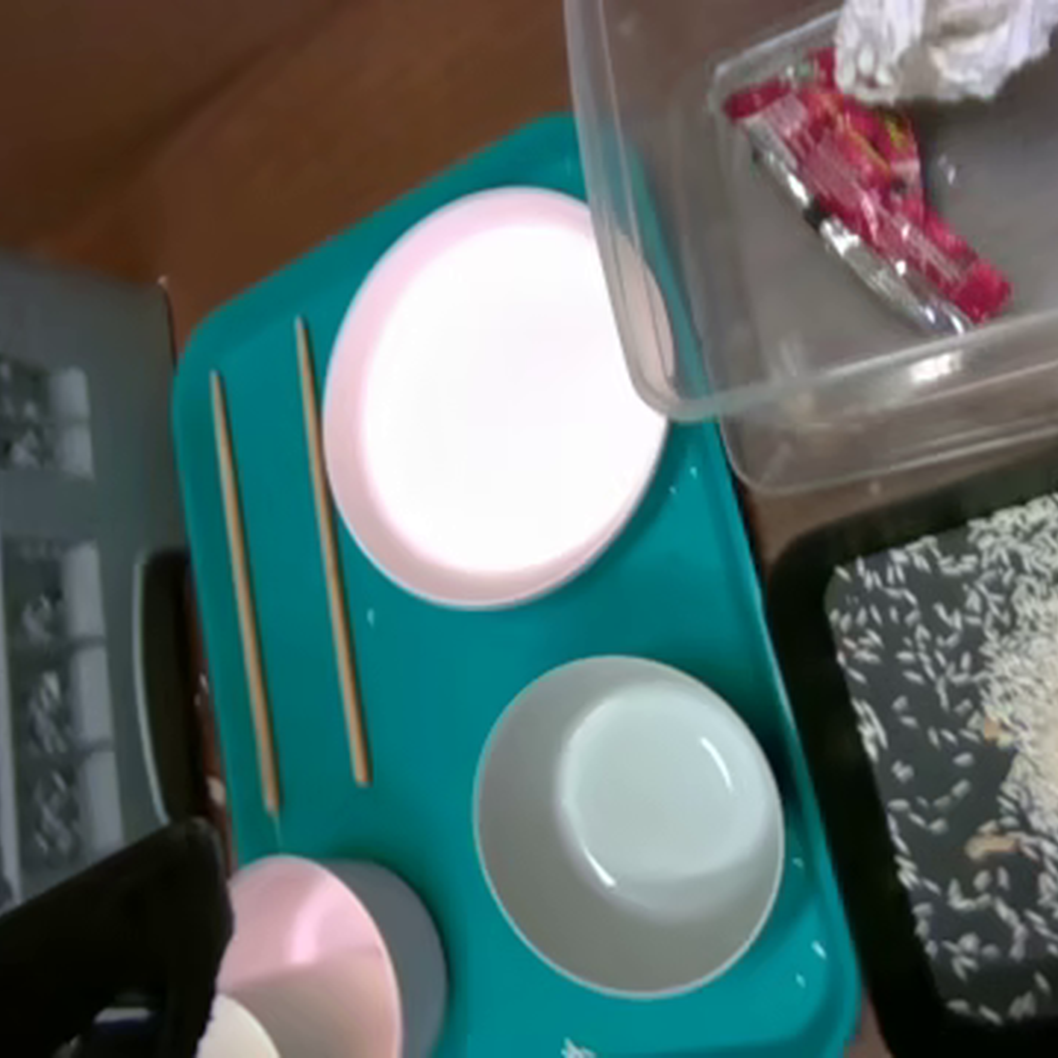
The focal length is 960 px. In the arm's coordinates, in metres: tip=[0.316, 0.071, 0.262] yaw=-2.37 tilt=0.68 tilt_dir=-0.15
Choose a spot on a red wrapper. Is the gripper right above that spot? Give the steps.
Red wrapper: at (836, 145)
Where the gripper would land: (987, 691)
Gap right in the picture: about -0.042 m
Gap up in the picture: about 0.195 m
Picture right, in the arm's axes = (cos(yaw), sin(yaw)) = (cos(-2.37), sin(-2.37)) = (-0.717, -0.697)
Picture up, in the arm's axes = (-sin(yaw), cos(yaw)) = (0.697, -0.717)
Move = gap right * picture right + gap up * picture up = -0.042 * (-0.717, -0.697) + 0.195 * (0.697, -0.717) = (0.166, -0.111) m
Goal = tip + move = (0.316, 0.071) + (0.166, -0.111) = (0.482, -0.040) m
Distance to move = sqrt(0.166^2 + (-0.111)^2) = 0.200 m
Lined up (within 0.02 m)? 0.200 >= 0.02, so no
